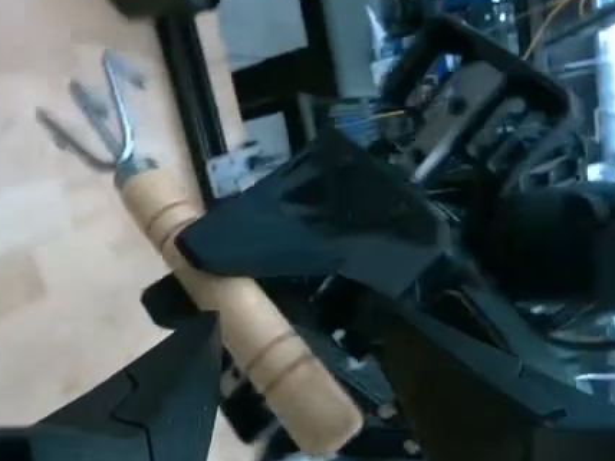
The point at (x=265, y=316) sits 11.8 cm from the camera.
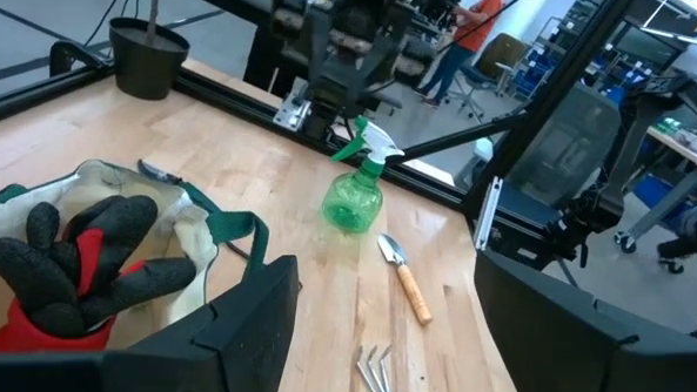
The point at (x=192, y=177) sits 54.1 cm from the camera.
